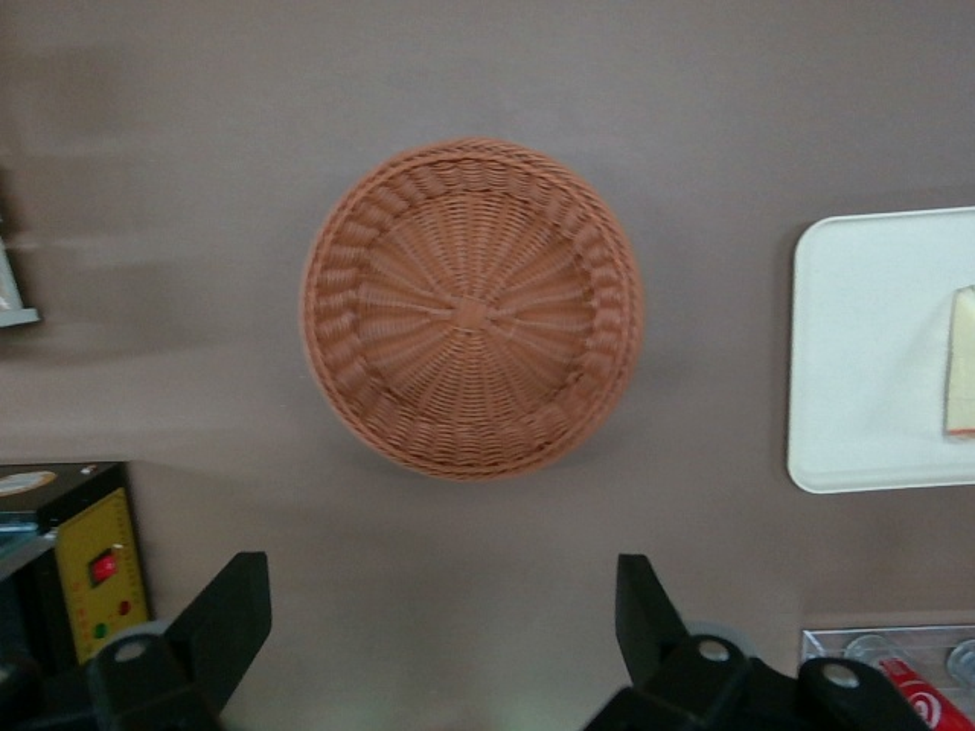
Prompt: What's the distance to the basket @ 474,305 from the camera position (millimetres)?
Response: Roughly 546 mm

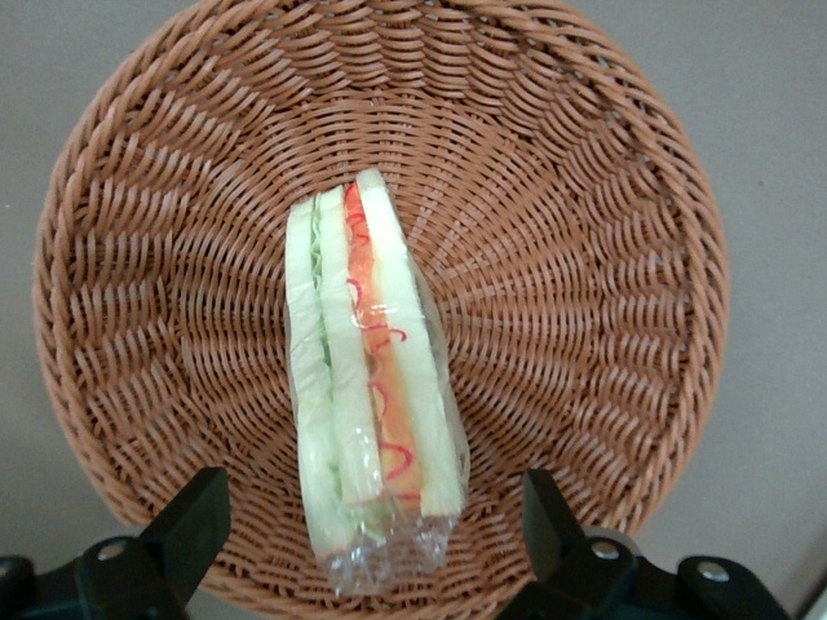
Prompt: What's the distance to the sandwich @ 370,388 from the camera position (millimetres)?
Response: Roughly 161 mm

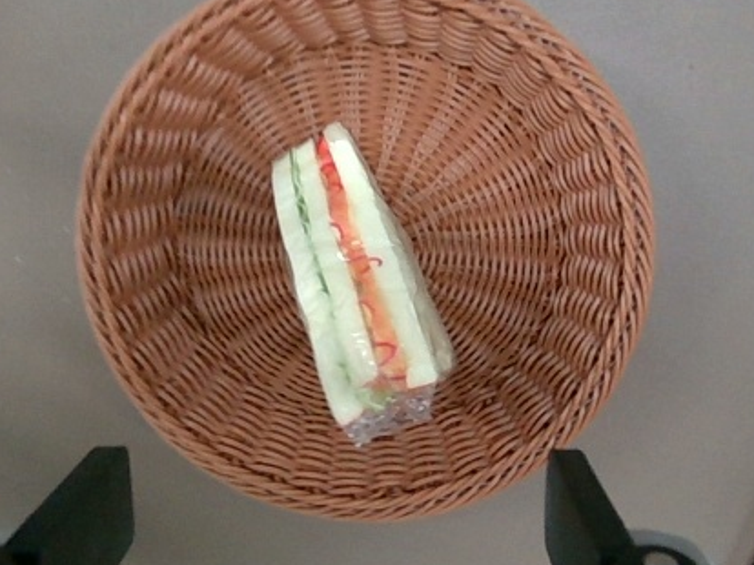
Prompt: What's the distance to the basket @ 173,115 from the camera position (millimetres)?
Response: Roughly 366 mm

